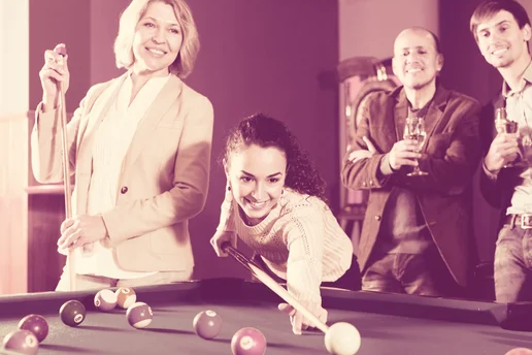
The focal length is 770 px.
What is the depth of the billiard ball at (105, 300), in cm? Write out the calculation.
Endpoints: (93, 300), (117, 300)
Real size: about 6.1 cm
Apparent size = 117 - 93 = 24 px
Depth = focal length * real size / apparent size = 770 * 6.1 / 24 = 195.7 cm
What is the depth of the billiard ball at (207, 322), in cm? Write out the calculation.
Endpoints: (207, 309), (207, 339)
Real size: about 6.1 cm
Apparent size = 339 - 309 = 30 px
Depth = focal length * real size / apparent size = 770 * 6.1 / 30 = 156.6 cm
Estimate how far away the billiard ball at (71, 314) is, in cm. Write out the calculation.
Endpoints: (58, 312), (86, 312)
Real size: about 6.2 cm
Apparent size = 86 - 58 = 28 px
Depth = focal length * real size / apparent size = 770 * 6.2 / 28 = 170.5 cm
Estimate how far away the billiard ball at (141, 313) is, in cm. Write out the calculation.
Endpoints: (125, 315), (152, 315)
Real size: about 6.1 cm
Apparent size = 152 - 125 = 27 px
Depth = focal length * real size / apparent size = 770 * 6.1 / 27 = 174.0 cm
